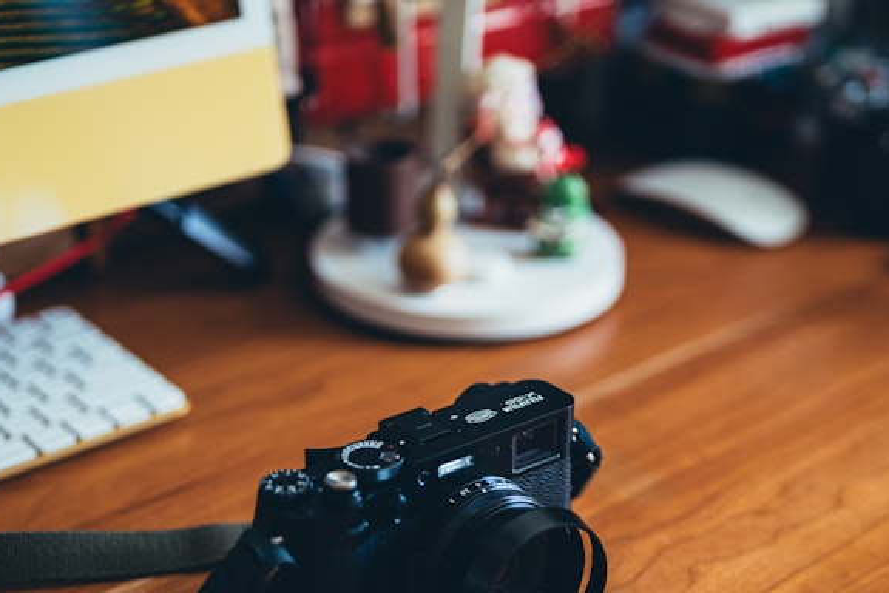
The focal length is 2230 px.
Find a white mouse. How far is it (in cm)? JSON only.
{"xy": [724, 198], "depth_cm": 109.4}
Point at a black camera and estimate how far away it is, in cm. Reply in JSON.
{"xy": [436, 538], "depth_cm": 77.3}
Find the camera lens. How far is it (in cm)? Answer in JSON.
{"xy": [516, 573], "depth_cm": 79.8}
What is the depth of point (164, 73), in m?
0.909
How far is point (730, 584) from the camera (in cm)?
83.5
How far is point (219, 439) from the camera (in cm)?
91.5
